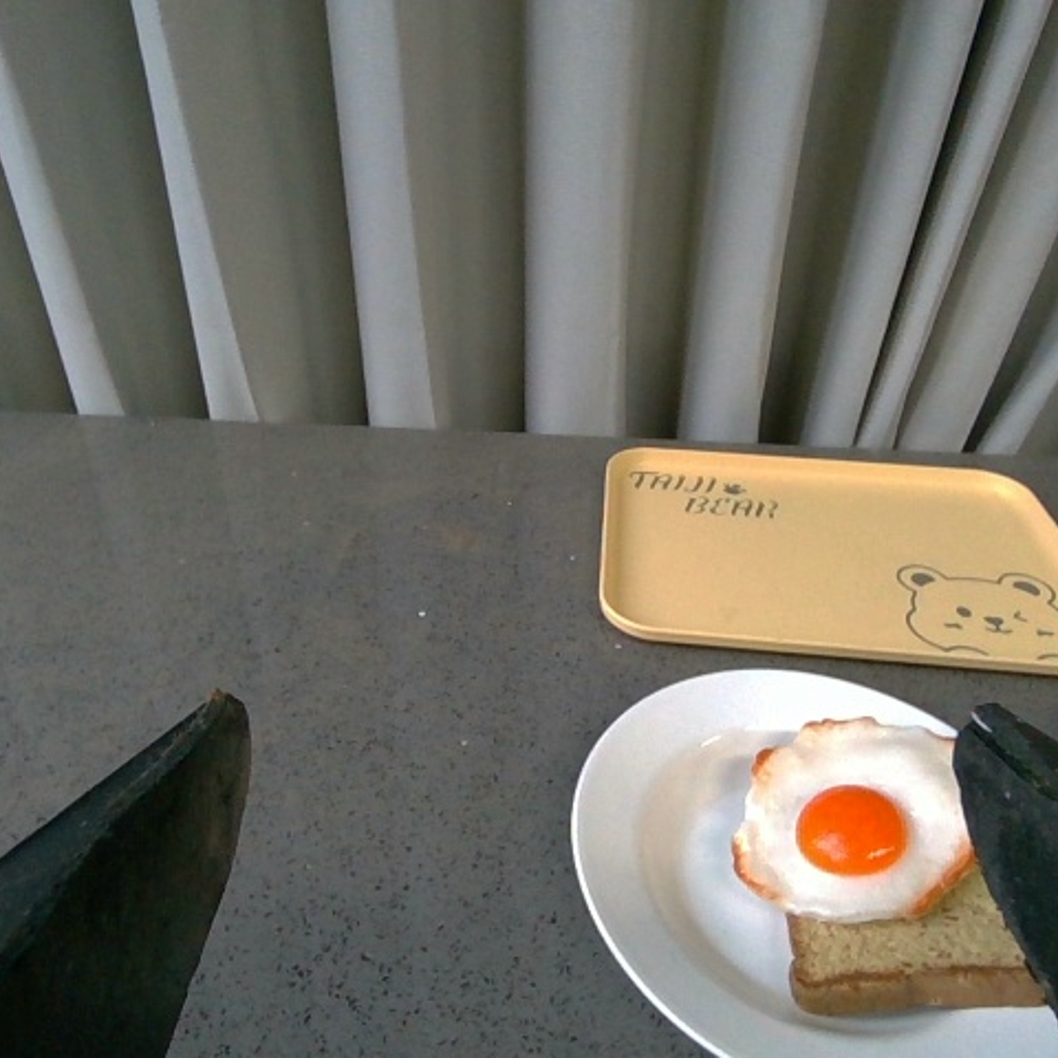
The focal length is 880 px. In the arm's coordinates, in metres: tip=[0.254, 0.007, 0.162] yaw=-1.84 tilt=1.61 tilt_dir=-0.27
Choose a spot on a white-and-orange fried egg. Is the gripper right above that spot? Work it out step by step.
White-and-orange fried egg: pixel (854, 836)
Spot straight below the gripper: below the image
Error right in the image: about 0.124 m
Error up in the image: about 0.161 m
Image right, in the arm's axes = (cos(yaw), sin(yaw)) = (cos(-1.84), sin(-1.84)) = (-0.266, -0.964)
Image up, in the arm's axes = (-sin(yaw), cos(yaw)) = (0.964, -0.266)
Move = error right * image right + error up * image up = 0.124 * (-0.266, -0.964) + 0.161 * (0.964, -0.266) = (0.122, -0.162) m
Goal = tip + move = (0.254, 0.007) + (0.122, -0.162) = (0.376, -0.155) m
Distance to move = sqrt(0.122^2 + (-0.162)^2) = 0.203 m
Lined up (within 0.02 m)? 0.203 >= 0.02, so no
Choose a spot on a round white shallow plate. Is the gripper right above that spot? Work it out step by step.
Round white shallow plate: pixel (657, 810)
Spot straight below the gripper: below the image
Error right in the image: about 0.058 m
Error up in the image: about 0.202 m
Image right, in the arm's axes = (cos(yaw), sin(yaw)) = (cos(-1.84), sin(-1.84)) = (-0.266, -0.964)
Image up, in the arm's axes = (-sin(yaw), cos(yaw)) = (0.964, -0.266)
Move = error right * image right + error up * image up = 0.058 * (-0.266, -0.964) + 0.202 * (0.964, -0.266) = (0.179, -0.110) m
Goal = tip + move = (0.254, 0.007) + (0.179, -0.110) = (0.433, -0.103) m
Distance to move = sqrt(0.179^2 + (-0.110)^2) = 0.210 m
Lined up (within 0.02 m)? 0.210 >= 0.02, so no
